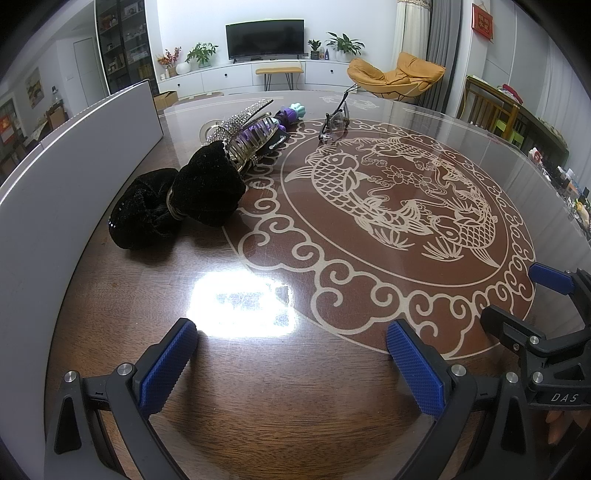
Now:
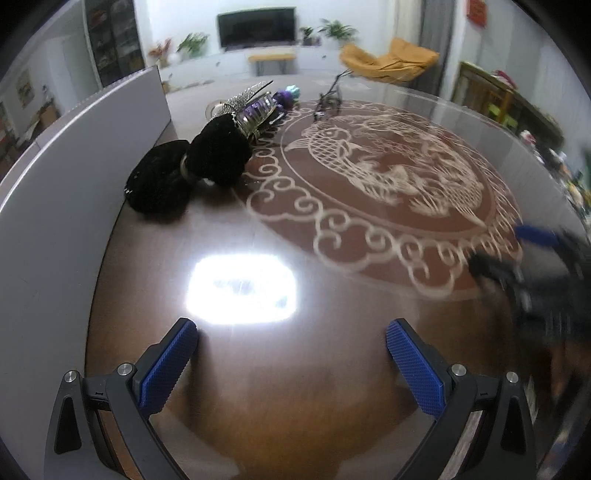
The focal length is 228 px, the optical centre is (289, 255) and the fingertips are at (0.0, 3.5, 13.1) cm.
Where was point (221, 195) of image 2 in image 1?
[211, 235]
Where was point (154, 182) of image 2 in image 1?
[139, 217]
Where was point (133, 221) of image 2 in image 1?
[117, 259]
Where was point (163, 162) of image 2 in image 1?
[148, 195]
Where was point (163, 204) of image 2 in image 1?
[148, 242]
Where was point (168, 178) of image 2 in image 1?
[154, 214]
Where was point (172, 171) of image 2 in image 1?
[158, 206]
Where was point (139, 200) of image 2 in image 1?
[123, 236]
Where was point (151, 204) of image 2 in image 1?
[136, 241]
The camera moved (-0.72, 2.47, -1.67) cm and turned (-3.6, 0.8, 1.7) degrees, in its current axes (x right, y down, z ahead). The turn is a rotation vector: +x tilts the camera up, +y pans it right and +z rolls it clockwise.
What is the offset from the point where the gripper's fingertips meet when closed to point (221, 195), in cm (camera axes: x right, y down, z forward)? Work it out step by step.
Same point in image 1: (211, 235)
Lens distortion: too large to triangulate
Depth by eye ≈ 16.8 cm
Right of the camera ≈ -5.3 cm
Down from the camera ≈ -4.8 cm
Offset = (right, down, depth) - fingertips = (-5.3, -4.8, 16.8) - (0.0, 3.5, 13.1) = (-5.3, -8.3, 3.7) cm
Would closing now pinch that exact spot? no
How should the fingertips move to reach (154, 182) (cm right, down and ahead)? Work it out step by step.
Same point in image 1: (139, 217)
Lens distortion: too large to triangulate
Depth by eye ≈ 14.7 cm
Right of the camera ≈ -10.4 cm
Down from the camera ≈ -5.7 cm
Offset = (right, down, depth) - fingertips = (-10.4, -5.7, 14.7) - (0.0, 3.5, 13.1) = (-10.4, -9.2, 1.6) cm
Would closing now pinch that exact spot? no
